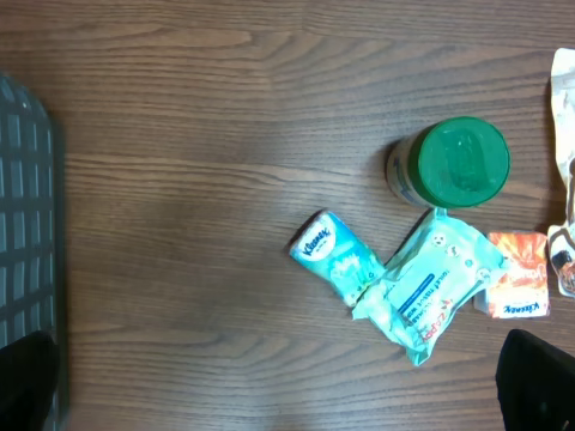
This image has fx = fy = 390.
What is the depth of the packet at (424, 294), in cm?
34.2
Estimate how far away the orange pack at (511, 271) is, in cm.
33.5
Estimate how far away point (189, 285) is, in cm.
37.1
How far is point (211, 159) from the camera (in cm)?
36.4
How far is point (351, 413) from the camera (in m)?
0.37
